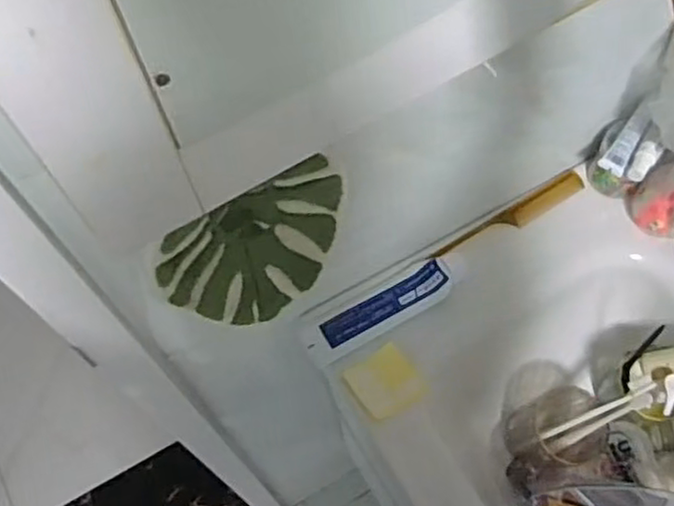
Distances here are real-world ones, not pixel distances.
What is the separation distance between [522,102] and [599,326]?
0.30 m

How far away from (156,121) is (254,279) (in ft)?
0.83

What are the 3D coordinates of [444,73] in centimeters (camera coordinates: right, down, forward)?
(7.1, -11.5, 45.6)

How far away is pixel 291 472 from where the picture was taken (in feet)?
4.70

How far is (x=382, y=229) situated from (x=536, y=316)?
23.3 centimetres

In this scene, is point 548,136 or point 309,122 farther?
point 548,136

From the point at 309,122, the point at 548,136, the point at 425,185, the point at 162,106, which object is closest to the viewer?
the point at 162,106

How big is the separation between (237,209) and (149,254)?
7.1 cm

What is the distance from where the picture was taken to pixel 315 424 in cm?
143.5

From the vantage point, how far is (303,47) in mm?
382

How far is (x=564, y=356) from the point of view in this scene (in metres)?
0.81

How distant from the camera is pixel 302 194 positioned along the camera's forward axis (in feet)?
1.75

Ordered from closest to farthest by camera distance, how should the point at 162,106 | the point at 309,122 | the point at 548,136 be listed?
the point at 162,106 < the point at 309,122 < the point at 548,136

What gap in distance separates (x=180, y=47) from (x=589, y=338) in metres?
0.64

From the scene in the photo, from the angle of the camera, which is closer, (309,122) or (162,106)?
(162,106)

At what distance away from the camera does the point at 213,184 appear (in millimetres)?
410

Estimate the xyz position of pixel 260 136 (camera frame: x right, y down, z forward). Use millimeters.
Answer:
(-43, -66, 412)

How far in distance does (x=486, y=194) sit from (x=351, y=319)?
199mm

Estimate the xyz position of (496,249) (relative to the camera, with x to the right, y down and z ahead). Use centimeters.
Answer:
(18.2, -0.2, 77.1)

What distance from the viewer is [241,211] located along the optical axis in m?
0.51

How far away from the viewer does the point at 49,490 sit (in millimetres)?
1535

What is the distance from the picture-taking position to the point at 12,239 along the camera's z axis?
416 millimetres

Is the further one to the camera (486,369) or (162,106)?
(486,369)
